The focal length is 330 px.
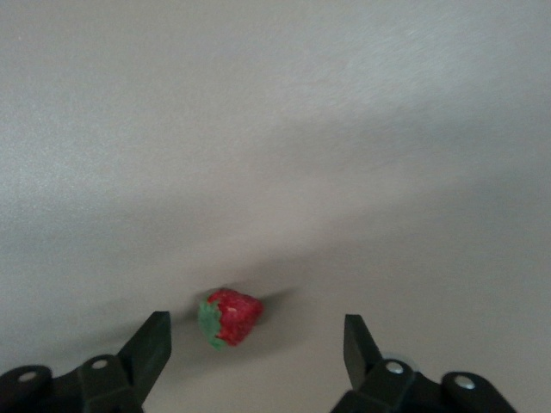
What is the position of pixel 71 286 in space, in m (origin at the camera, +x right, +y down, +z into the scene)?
(-0.116, 0.043, 0.187)

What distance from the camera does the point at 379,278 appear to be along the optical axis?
0.680ft

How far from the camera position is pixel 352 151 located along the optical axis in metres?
0.191

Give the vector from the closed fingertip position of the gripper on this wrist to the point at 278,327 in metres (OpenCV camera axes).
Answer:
(0.011, 0.010, 0.041)

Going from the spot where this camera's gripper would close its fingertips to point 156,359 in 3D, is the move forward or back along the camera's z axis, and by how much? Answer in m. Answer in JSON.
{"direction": "back", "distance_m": 0.028}

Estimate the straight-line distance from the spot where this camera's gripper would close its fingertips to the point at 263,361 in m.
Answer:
0.055

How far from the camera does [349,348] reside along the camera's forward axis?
0.457 feet

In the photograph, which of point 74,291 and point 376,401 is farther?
point 74,291

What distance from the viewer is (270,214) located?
192 millimetres

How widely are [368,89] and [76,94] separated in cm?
15.5

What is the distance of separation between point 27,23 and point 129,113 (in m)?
0.061

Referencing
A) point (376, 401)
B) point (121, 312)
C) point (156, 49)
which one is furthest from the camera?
point (121, 312)

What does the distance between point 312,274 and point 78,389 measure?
131 mm

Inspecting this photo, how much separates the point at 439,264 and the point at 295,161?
4.46 inches

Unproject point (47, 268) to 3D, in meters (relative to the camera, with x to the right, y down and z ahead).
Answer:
(-0.128, 0.032, 0.183)

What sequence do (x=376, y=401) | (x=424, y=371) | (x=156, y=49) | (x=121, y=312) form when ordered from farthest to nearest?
(x=424, y=371) > (x=121, y=312) > (x=156, y=49) > (x=376, y=401)

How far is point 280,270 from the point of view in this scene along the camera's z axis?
19.9 centimetres

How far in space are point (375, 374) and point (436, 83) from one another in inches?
6.40

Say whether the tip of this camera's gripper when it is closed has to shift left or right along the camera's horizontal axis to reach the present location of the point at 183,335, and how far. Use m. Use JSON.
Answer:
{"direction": "left", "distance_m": 0.046}

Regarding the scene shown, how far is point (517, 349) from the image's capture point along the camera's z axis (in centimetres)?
22.9

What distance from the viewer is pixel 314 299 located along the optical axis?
205 millimetres

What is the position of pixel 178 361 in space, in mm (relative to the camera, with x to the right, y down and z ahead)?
(-60, 92, 201)

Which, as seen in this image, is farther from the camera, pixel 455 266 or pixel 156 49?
pixel 455 266

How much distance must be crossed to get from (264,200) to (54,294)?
130mm

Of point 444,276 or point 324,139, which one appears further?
point 444,276

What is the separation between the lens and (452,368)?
0.738ft

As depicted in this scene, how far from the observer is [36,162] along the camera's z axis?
17.3 cm
